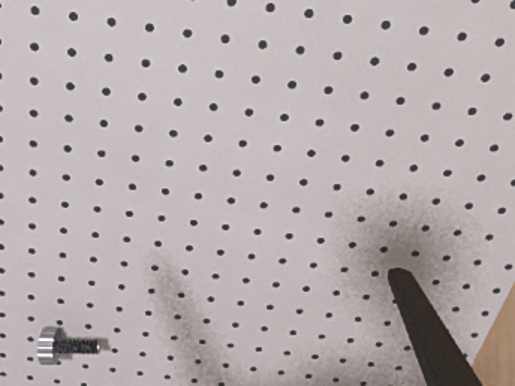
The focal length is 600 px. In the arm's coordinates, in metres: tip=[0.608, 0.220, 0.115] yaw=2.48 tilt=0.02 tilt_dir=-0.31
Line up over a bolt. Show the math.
Bolt: pixel (57, 344)
Where the gripper would land: (188, 59)
Offset right in the picture ≈ -0.074 m
Offset up in the picture ≈ -0.157 m
Picture right, in the arm's axes = (cos(yaw), sin(yaw)) = (cos(2.48), sin(2.48)) = (-0.789, 0.614)
Picture up, in the arm's axes = (-sin(yaw), cos(yaw)) = (-0.614, -0.789)
Move = offset right × picture right + offset up × picture up = -0.074 × (-0.789, 0.614) + (-0.157) × (-0.614, -0.789) = (0.155, 0.078) m
New position = tip + move = (0.608, 0.220) + (0.155, 0.078) = (0.763, 0.298) m
Length of the move = √(0.155² + 0.078²) = 0.174 m
Lined up already (within 0.02 m)? 0.174 ≥ 0.02, so no
